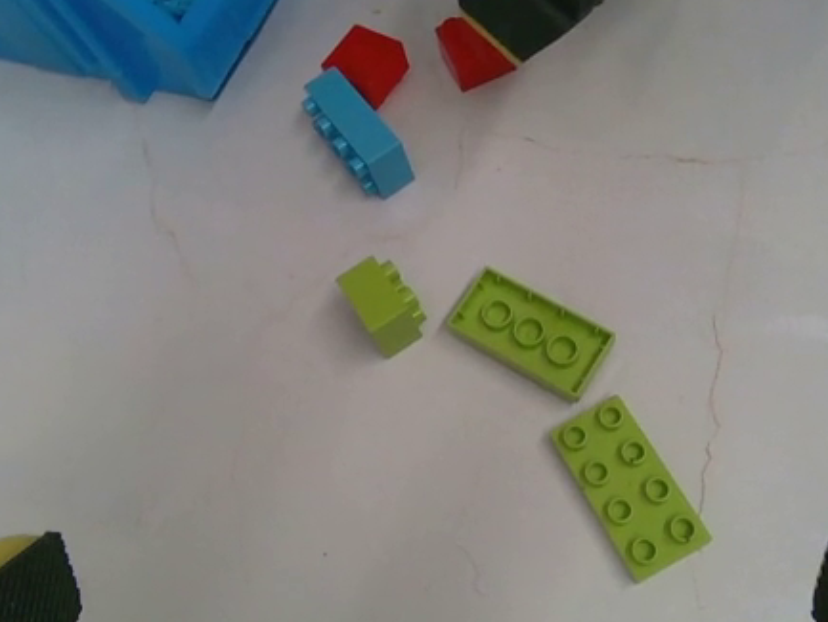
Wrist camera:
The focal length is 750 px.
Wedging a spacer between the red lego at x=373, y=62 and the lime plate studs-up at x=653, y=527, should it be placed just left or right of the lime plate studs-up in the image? left
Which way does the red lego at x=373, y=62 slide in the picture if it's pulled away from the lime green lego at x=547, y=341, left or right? left
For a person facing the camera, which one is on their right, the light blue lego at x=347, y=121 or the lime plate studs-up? the light blue lego
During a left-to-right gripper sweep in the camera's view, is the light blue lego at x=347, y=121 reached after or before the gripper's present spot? before
